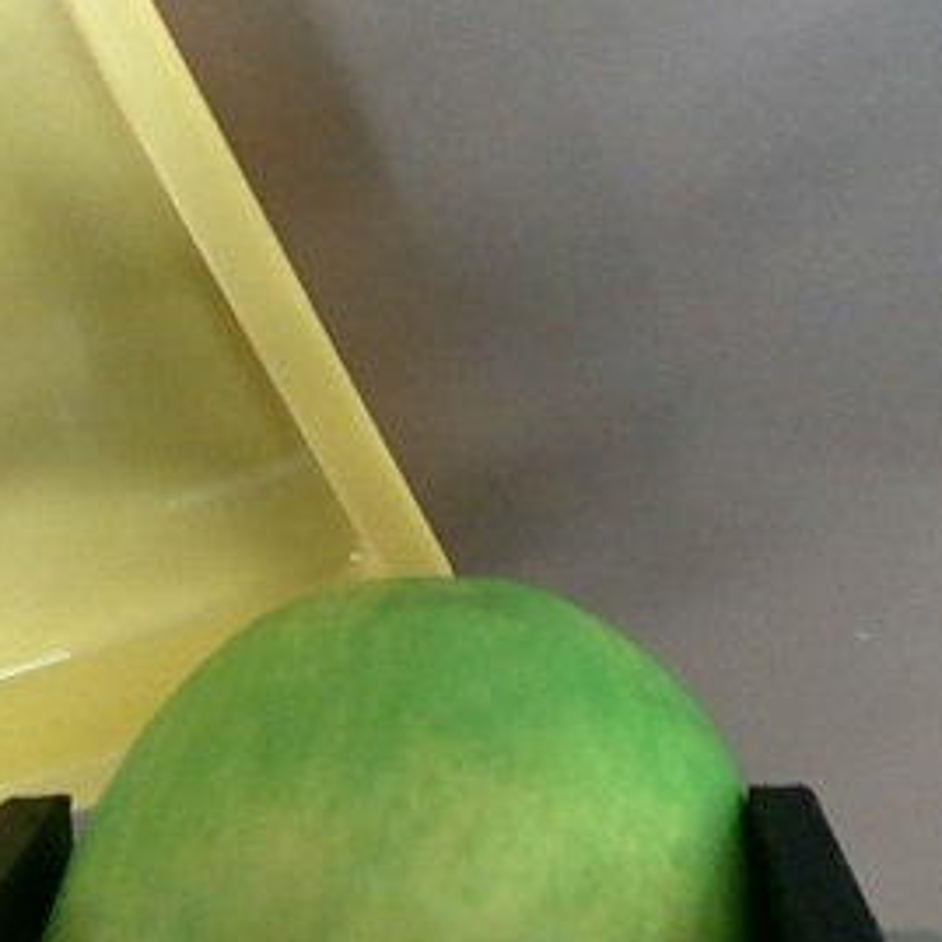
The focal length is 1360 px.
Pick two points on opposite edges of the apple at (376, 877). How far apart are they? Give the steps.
Physical size: about 6.5 cm
Opposite edges: (68, 877), (744, 877)
Size in the image = 744 - 68 = 676 px
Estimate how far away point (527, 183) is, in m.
0.27
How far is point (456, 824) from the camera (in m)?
0.12
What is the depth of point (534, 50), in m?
0.26
